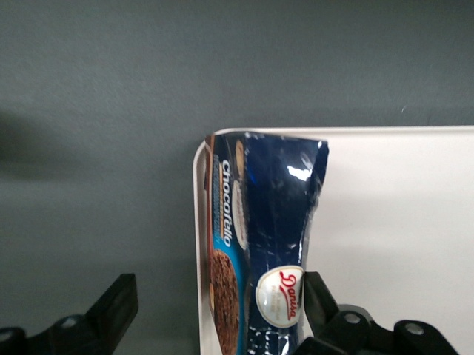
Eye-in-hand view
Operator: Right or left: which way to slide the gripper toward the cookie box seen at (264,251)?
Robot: From what I can see, right.
